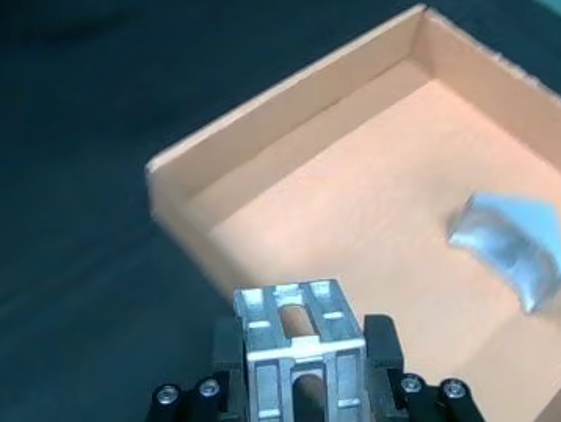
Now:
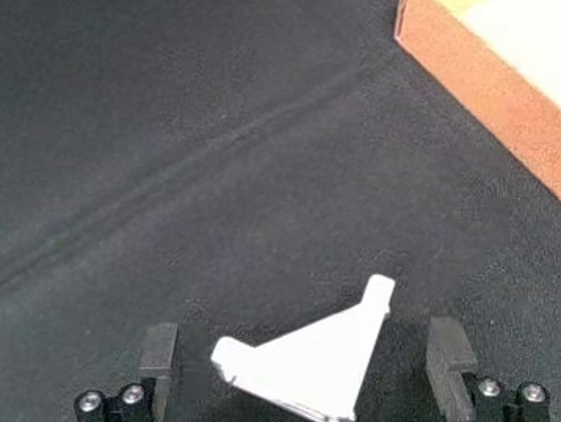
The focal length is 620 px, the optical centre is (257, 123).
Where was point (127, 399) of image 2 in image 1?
on the gripper
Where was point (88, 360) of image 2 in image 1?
out of view
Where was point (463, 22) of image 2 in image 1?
[187, 211]
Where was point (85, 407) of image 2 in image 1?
on the gripper
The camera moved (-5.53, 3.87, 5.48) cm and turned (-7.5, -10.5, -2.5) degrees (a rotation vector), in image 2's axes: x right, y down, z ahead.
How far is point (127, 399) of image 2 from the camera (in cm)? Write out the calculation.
Same point in image 1: it moves with the camera, so can't triangulate
Depth ≈ 13.3 cm
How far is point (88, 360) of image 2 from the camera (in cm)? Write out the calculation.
Same point in image 1: out of view, so can't triangulate
Depth ≈ 20.0 cm
